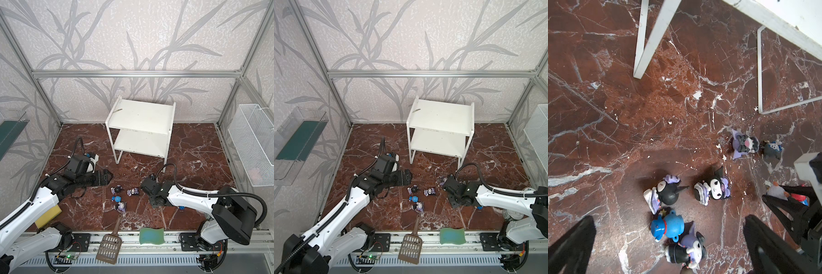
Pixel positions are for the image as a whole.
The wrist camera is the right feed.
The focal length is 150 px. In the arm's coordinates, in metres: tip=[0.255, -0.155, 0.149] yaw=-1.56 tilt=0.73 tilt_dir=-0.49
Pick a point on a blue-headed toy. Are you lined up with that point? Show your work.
Blue-headed toy: at (667, 228)
Going straight down, the gripper lands at: (628, 189)
Offset right in the image: about 0.050 m
Offset up in the image: about -0.049 m
Image right, in the arm's axes = (cos(yaw), sin(yaw)) = (cos(-1.56), sin(-1.56)) = (0.011, -1.000)
Image up, in the arm's axes = (-sin(yaw), cos(yaw)) = (1.000, 0.011)
Move = offset right * image right + offset up * image up = 0.050 * (0.011, -1.000) + (-0.049) * (1.000, 0.011) = (-0.048, -0.051) m
Target = tip + move = (0.255, -0.155) + (-0.048, -0.051) = (0.207, -0.206) m
Length of the move = sqrt((-0.048)^2 + (-0.051)^2) = 0.070 m
Lined up (within 0.02 m)? 0.070 >= 0.02, so no
